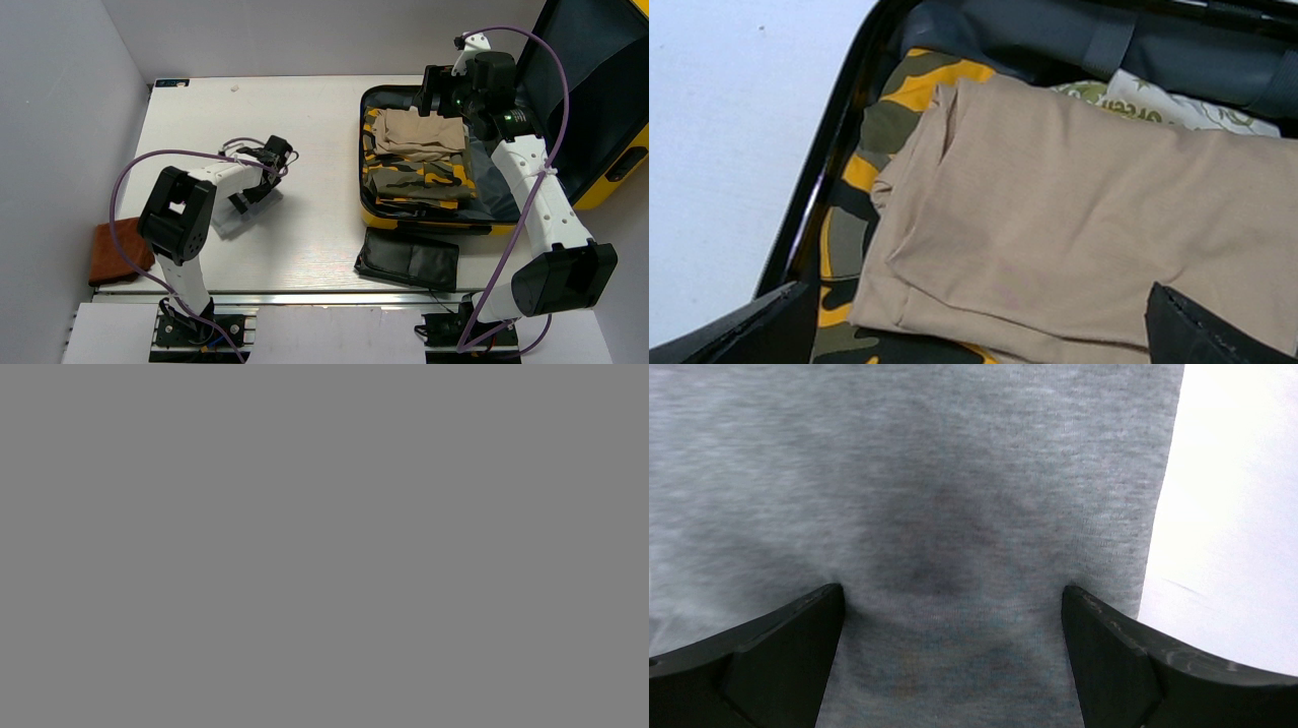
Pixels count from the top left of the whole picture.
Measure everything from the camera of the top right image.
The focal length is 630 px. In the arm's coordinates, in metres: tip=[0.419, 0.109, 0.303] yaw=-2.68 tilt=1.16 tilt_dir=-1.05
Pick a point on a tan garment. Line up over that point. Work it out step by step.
Tan garment: pixel (1101, 223)
Where the gripper would land: (1038, 350)
Error right in the picture ≈ 0.033 m
Error up in the picture ≈ 0.064 m
Picture right, in the arm's axes = (cos(yaw), sin(yaw)) = (cos(-2.68), sin(-2.68)) = (-0.895, -0.445)
Picture up, in the arm's axes = (-sin(yaw), cos(yaw)) = (0.445, -0.895)
Move = error right · picture right + error up · picture up = 0.033 · (-0.895, -0.445) + 0.064 · (0.445, -0.895) = (-0.001, -0.072) m
New position = tip + move = (0.419, 0.109) + (-0.001, -0.072) = (0.418, 0.037) m
Length of the move = √((-0.001)² + (-0.072)²) = 0.072 m
Lined up before moving (within 0.02 m)? 0.072 ≥ 0.02, so no
